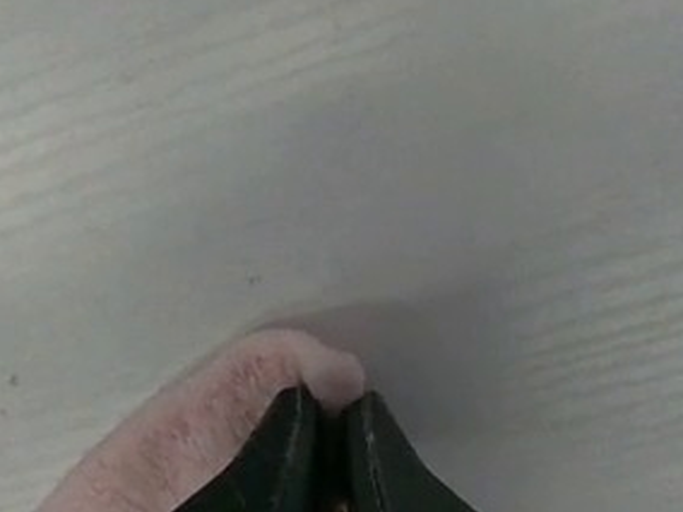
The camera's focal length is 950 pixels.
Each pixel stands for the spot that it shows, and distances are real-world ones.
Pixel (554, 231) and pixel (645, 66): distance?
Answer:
The straight-line distance between pixel (554, 231) and pixel (645, 66) is 2.6 centimeters.
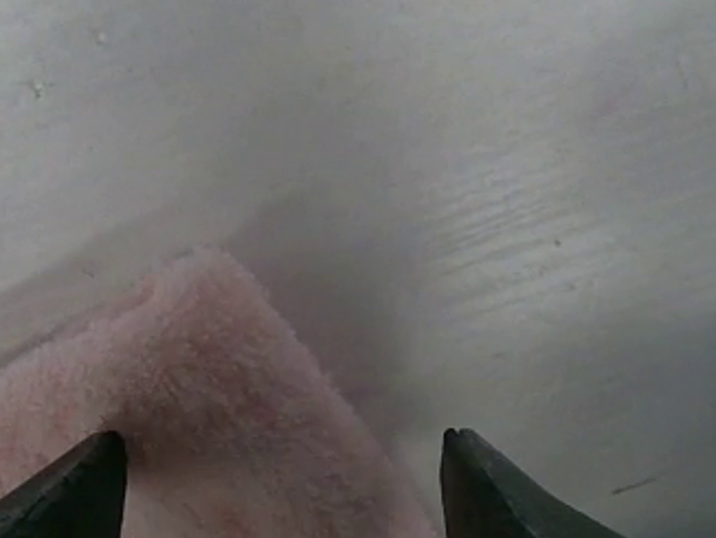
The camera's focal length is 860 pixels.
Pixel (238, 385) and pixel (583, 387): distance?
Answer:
The straight-line distance between pixel (238, 385) and pixel (583, 387) is 7.2 centimeters.
